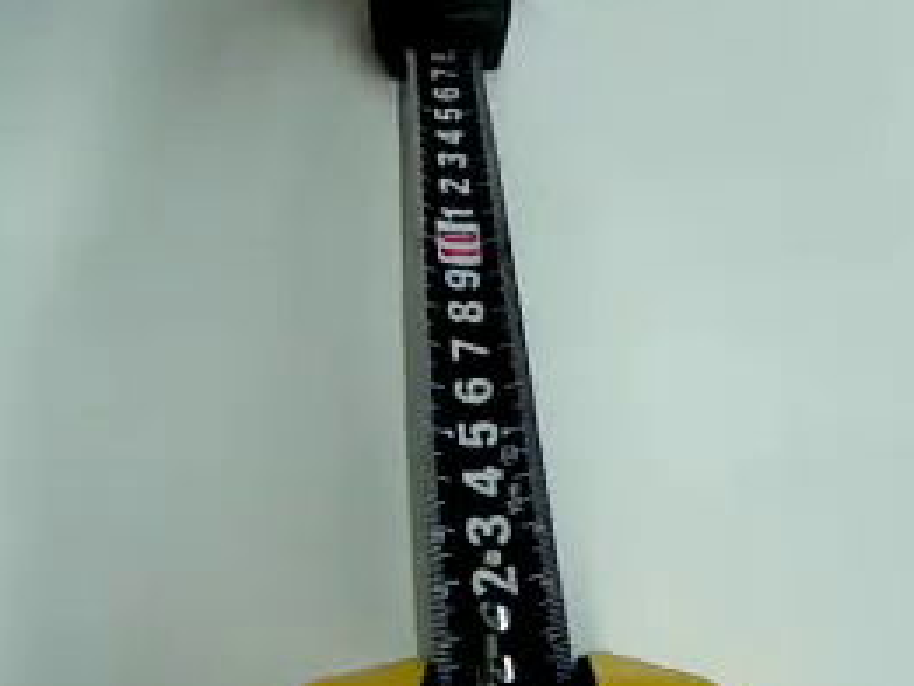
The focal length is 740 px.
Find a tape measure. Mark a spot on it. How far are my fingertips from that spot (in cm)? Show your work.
Where the fingertips would meet: pixel (536, 652), depth ~ 12.5 cm
Tape measure: pixel (495, 631), depth ~ 11.6 cm
Forward = object depth - fingertip depth = 11.6 - 12.5 = -0.9 cm
Right of the fingertips ~ -0.7 cm
Down from the fingertips ~ -0.9 cm
Total distance = sqrt(forward**2 + right**2 + down**2) = sqrt((-0.9)**2 + (-0.7)**2 + (-0.9)**2) = 1.5 cm
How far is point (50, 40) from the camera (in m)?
0.26
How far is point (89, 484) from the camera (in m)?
0.15
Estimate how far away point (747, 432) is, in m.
0.15
